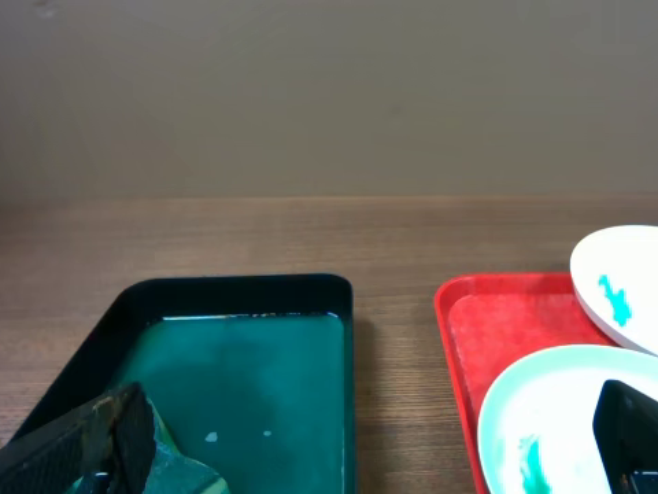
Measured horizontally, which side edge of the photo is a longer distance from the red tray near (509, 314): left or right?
left
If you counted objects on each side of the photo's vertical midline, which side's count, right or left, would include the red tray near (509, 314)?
right
